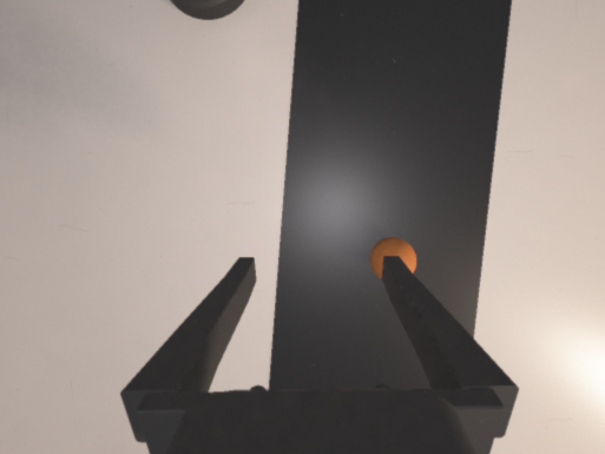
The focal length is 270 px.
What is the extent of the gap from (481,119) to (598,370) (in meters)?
0.293

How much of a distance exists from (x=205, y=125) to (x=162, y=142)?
47mm

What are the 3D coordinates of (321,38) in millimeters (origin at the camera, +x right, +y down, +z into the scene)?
(19, -187, 254)

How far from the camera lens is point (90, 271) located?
29.6 centimetres

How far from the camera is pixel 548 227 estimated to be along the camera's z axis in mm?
262

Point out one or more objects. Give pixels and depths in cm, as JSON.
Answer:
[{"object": "ball", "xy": [392, 249], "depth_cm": 23.6}]

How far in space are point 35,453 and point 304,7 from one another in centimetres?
54.0

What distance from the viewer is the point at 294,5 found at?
252mm

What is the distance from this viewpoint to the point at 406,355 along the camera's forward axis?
0.286 metres

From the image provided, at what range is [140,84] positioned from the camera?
0.270 m

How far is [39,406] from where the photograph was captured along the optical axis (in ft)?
1.038

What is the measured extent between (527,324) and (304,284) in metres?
0.237

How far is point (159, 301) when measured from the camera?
295 millimetres

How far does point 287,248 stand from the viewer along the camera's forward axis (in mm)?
280

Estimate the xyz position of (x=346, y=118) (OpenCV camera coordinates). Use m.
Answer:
(0.044, -0.110, 0.261)
